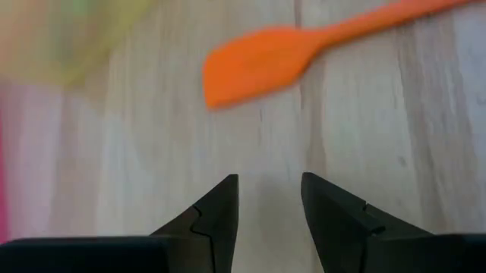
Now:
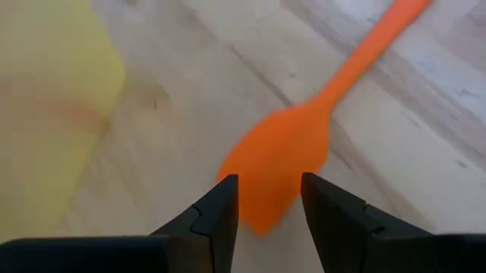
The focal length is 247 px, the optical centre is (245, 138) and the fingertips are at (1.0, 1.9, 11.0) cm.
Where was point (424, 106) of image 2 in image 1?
[421, 91]
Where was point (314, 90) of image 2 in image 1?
[330, 23]
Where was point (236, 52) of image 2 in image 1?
out of view
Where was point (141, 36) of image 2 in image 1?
out of view
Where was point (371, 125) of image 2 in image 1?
[351, 79]
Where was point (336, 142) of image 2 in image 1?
[307, 77]
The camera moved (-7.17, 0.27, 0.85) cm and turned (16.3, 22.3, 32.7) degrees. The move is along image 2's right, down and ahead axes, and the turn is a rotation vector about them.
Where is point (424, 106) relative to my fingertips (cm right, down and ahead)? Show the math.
In image 1: (421, 91)
Lens distortion: small
Corrected for the turn = (421, 91) rotated by (-16.3, -22.3, -32.7) degrees = (278, 114)
Disparity in x = 278 - 424 = -146 px
Pixels from centre = 278 - 245 = 33 px
Depth = (focal length * move right - pixels from centre * move ahead) / disparity = (247 * (-7.17) - 33 * 0.85) / (-146) = (-1770.99 - 28.05) / (-146) = -1799.04 / (-146) = 12.3 cm
Right of the camera ≈ 9.1 cm
Down from the camera ≈ -1.7 cm
Offset = (right, down, depth) - fingertips = (9.1, -1.7, 12.3) - (1.0, 1.9, 11.0) = (8.1, -3.6, 1.3) cm
Would closing now pinch that exact spot? no
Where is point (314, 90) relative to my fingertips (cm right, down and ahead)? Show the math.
In image 1: (330, 23)
Lens distortion: small
Corrected for the turn = (330, 23) rotated by (-16.3, -22.3, -32.7) degrees = (183, 100)
Disparity in x = 183 - 314 = -131 px
Pixels from centre = 183 - 245 = -62 px
Depth = (focal length * move right - pixels from centre * move ahead) / disparity = (247 * (-7.17) - (-62) * 0.85) / (-131) = (-1770.99 - (-52.7)) / (-131) = -1718.29 / (-131) = 13.1 cm
Right of the camera = (x - centre x) * depth / focal length = (314 - 245) * 13.1 / 247 = 3.7 cm
Down from the camera = (y - centre y) * depth / focal length = (90 - 138) * 13.1 / 247 = -2.5 cm
Offset = (right, down, depth) - fingertips = (3.7, -2.5, 13.1) - (1.0, 1.9, 11.0) = (2.7, -4.4, 2.1) cm
Would closing now pinch that exact spot? no
